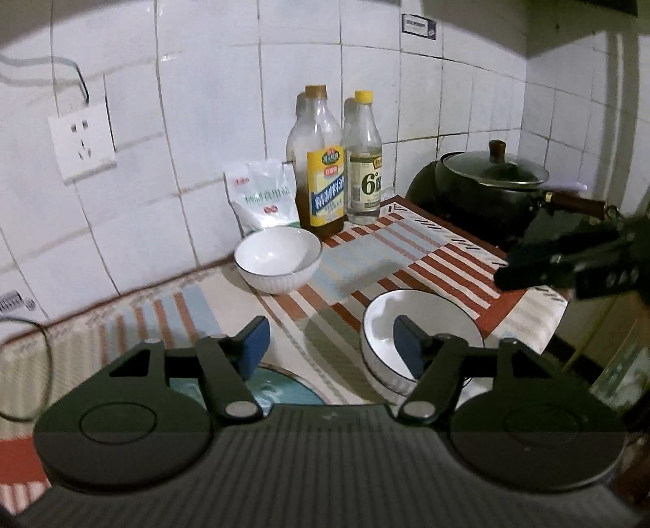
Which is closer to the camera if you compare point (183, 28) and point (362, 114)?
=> Point (183, 28).
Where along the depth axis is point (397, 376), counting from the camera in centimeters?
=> Approx. 21.4 cm.
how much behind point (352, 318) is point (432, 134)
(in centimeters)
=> Approx. 29.7 cm.
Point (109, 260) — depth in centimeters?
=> Approx. 38.1 cm.
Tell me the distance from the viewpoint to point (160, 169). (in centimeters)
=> Approx. 37.8 cm.
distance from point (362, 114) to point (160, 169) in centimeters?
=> Approx. 34.2 cm.
